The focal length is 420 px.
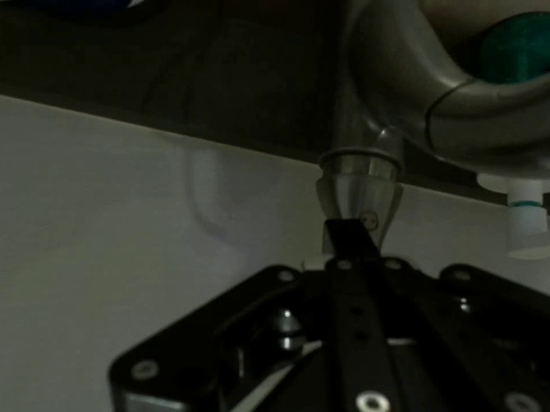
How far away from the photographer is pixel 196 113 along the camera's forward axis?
1.132 feet

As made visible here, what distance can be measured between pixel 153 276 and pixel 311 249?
0.438 ft

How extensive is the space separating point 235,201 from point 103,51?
16.4cm

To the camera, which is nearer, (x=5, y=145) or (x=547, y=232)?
(x=547, y=232)

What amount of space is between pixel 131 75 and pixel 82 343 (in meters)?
0.221

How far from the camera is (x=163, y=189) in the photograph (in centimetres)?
34.7

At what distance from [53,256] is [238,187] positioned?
0.522 feet

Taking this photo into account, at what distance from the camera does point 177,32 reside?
36.0 centimetres

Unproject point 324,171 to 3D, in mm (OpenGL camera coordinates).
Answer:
(29, 20, -246)

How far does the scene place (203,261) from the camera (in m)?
0.349

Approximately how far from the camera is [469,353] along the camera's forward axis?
83mm

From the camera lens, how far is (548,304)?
0.108 metres

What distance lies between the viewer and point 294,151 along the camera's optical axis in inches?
13.59

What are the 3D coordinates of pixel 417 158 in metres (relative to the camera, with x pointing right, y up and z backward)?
(0.112, 0.038, -0.331)

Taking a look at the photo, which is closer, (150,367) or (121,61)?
(150,367)

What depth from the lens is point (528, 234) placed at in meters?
0.267

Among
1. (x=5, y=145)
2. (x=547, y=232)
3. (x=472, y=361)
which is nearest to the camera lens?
(x=472, y=361)
